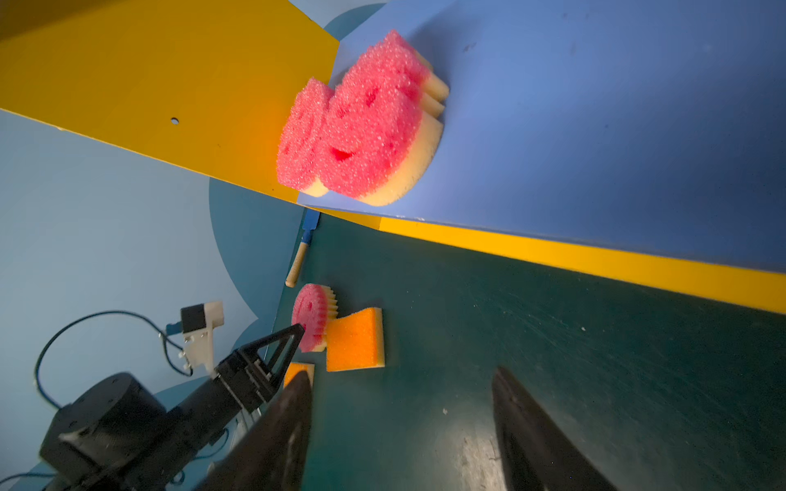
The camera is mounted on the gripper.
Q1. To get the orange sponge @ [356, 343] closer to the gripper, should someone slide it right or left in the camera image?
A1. right

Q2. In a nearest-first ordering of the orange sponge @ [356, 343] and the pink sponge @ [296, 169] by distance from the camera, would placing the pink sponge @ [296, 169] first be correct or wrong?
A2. correct

